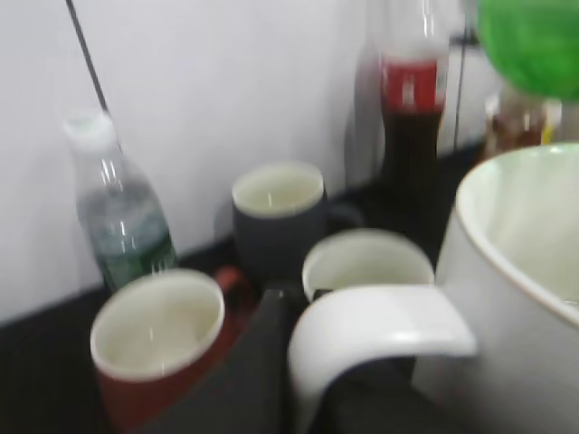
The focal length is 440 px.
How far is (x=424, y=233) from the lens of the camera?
1.389 ft

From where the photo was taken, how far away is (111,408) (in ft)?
0.80

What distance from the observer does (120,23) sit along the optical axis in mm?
318

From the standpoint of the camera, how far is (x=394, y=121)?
42.4 cm

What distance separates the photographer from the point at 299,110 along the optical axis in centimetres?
42.5

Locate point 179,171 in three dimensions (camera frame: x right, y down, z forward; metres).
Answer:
(-0.097, -0.027, 0.392)

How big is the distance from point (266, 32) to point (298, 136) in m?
0.10

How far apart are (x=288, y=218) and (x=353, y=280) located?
0.226 ft

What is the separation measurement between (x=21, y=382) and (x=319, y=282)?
8.98 inches

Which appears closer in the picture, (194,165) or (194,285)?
(194,285)

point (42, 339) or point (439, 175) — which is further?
point (439, 175)

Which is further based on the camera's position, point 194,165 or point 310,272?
point 194,165

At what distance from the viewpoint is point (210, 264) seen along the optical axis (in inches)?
16.39

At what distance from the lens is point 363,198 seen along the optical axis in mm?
485

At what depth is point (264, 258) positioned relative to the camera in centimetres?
35.4

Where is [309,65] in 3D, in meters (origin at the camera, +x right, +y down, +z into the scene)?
(0.019, -0.125, 0.408)

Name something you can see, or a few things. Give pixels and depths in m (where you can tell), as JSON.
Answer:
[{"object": "water bottle", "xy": [122, 218]}, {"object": "red mug", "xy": [158, 339], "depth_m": 0.294}, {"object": "cola bottle", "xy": [412, 100], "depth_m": 0.404}]

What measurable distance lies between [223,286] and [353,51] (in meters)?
0.26
